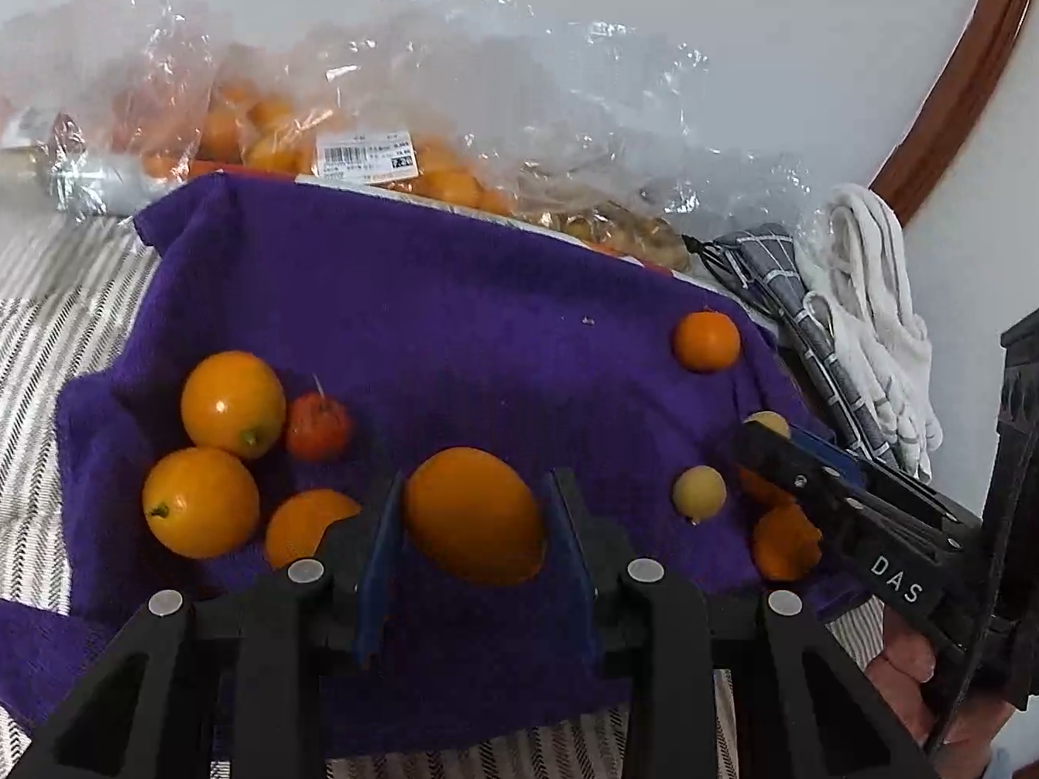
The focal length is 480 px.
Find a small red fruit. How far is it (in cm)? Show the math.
Pixel: (320, 428)
Opposite edges: (290, 403), (340, 453)
Span in pixels = √((340 − 290)² + (453 − 403)²) = 71 px
Actual span ≈ 2.2 cm
Depth = focal length × actual span ÷ span in pixels = 480 × 2.2 ÷ 71 = 14.9 cm
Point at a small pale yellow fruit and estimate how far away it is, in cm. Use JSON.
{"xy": [699, 492], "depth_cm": 18.1}
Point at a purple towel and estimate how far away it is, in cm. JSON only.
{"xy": [420, 317], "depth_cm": 21.1}
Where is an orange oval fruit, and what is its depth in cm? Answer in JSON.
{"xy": [474, 517], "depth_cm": 10.5}
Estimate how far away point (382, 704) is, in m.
0.104
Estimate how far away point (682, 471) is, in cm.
20.9
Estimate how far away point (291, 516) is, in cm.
10.8
